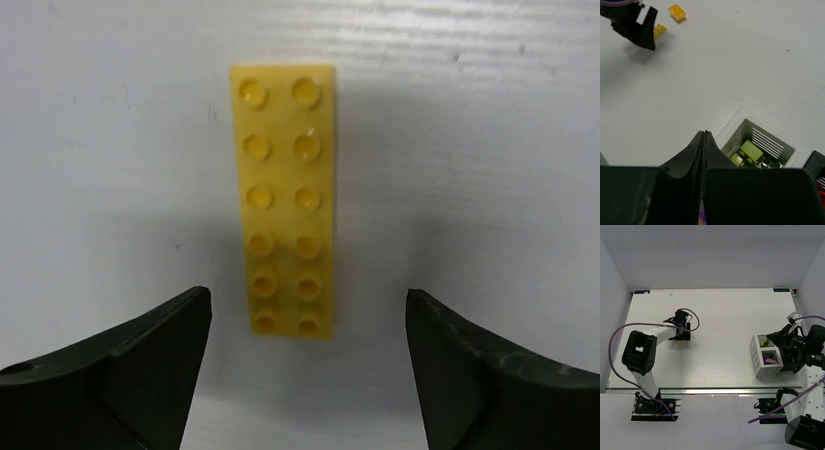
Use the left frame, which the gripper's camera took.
Operator: In this picture, how far from the camera is the long yellow lego located at (284,201)?
Robot: It's roughly 5.4 inches from the lens.
Operator: Is the long yellow lego located at (284,201) on the gripper's line, within 2 inches?
Robot: yes
